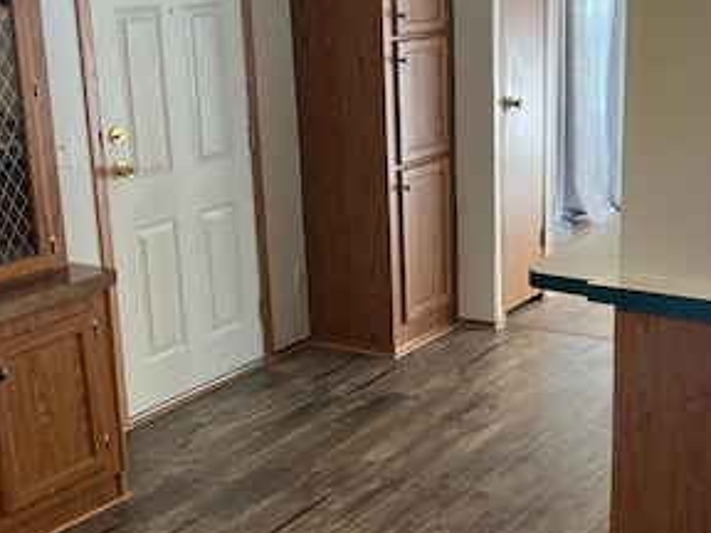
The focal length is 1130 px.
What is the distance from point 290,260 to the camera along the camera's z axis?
16.3 feet

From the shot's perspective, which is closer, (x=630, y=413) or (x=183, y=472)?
(x=630, y=413)

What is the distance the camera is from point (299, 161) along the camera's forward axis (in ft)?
16.2

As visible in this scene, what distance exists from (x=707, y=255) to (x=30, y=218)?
1.97 meters

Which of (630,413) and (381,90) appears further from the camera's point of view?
(381,90)

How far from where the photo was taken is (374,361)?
15.9 ft

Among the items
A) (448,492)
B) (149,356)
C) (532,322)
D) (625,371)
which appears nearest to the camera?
(625,371)

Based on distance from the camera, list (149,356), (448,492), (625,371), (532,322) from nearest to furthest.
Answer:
(625,371)
(448,492)
(149,356)
(532,322)

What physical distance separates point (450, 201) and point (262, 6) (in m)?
1.18

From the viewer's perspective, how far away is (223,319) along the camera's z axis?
184 inches

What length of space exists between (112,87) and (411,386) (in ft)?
5.32

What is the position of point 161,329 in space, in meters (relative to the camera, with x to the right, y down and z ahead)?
(-0.74, 0.24, 4.40)

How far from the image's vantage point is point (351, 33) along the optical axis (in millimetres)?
4619

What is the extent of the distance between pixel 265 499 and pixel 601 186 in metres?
4.19

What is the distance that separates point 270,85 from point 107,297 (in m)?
1.54

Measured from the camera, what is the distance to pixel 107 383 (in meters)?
3.55

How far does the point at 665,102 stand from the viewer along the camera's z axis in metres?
2.63

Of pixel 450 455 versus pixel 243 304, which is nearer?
pixel 450 455

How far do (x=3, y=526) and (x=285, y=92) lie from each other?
7.32 ft

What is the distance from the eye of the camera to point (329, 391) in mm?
4537

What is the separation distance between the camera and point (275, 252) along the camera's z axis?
4.89m

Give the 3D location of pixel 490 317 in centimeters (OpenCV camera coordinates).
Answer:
(63, 24, 519)

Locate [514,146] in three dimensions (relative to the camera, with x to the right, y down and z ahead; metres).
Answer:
(0.73, -0.55, 5.15)
